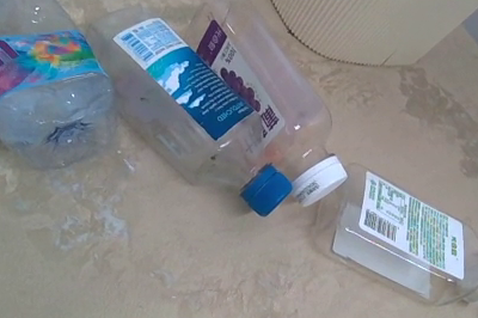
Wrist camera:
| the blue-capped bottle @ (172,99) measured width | 6.4 cm |
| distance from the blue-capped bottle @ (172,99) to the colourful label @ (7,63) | 8.9 cm |
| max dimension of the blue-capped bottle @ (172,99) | 16.1 cm |
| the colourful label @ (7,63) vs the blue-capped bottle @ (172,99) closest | the colourful label |
